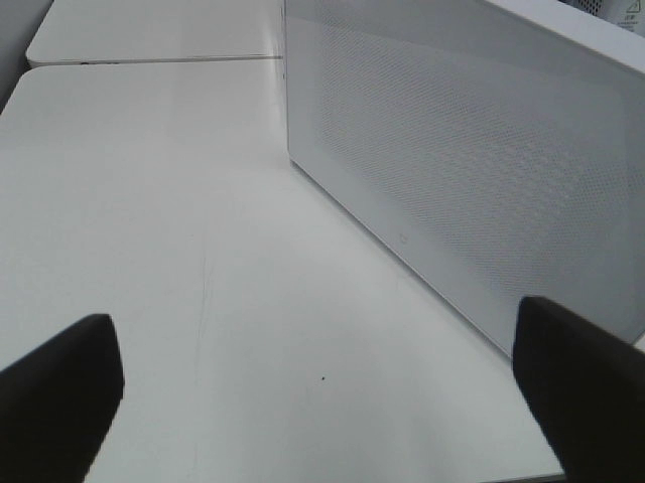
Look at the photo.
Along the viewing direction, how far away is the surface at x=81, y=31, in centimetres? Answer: About 74 centimetres.
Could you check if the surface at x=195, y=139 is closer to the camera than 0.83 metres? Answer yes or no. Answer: Yes.
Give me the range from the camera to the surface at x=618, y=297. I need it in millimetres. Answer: About 279 millimetres.
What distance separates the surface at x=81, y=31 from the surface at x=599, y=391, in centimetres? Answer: About 83 centimetres.
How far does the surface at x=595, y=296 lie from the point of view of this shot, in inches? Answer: About 11 inches.
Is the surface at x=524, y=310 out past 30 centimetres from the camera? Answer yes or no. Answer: No.
